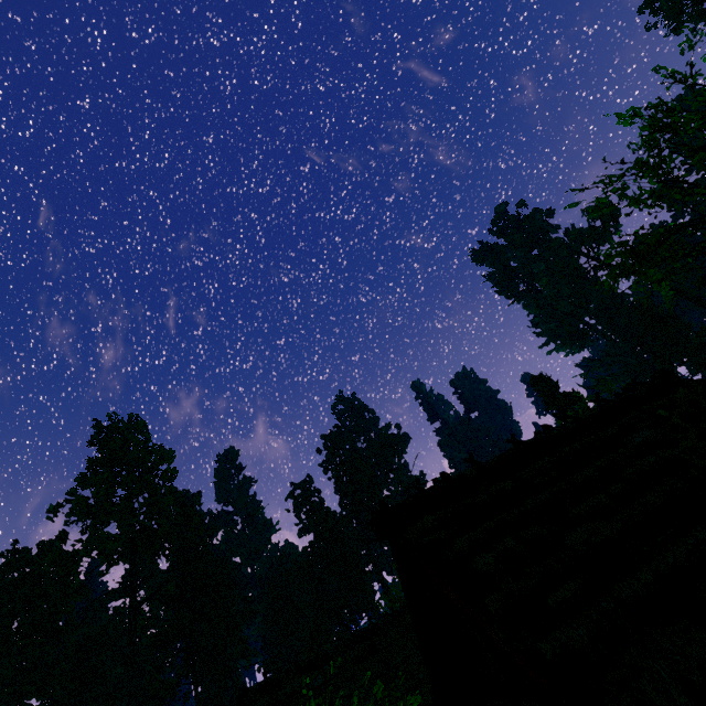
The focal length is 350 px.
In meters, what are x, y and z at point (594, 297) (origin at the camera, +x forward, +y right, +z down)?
(72.25, 49.33, -11.40)

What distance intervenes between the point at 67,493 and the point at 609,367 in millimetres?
102548

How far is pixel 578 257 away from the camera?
72.9 m

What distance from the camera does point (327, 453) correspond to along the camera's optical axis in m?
72.8

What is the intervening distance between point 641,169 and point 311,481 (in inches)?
2643

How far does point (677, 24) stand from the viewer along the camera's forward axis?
52125 millimetres

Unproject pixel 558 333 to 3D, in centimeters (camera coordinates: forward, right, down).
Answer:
(7588, 4422, -415)

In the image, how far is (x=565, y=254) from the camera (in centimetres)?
6612

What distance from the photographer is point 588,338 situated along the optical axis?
76.2 meters

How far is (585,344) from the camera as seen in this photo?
251 feet

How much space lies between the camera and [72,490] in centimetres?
5284

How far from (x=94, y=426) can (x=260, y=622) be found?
2012 inches

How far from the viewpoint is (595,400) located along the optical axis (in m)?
12.7

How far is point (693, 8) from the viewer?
167 ft

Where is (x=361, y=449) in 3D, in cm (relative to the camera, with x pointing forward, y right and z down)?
(7600, 178, 2078)
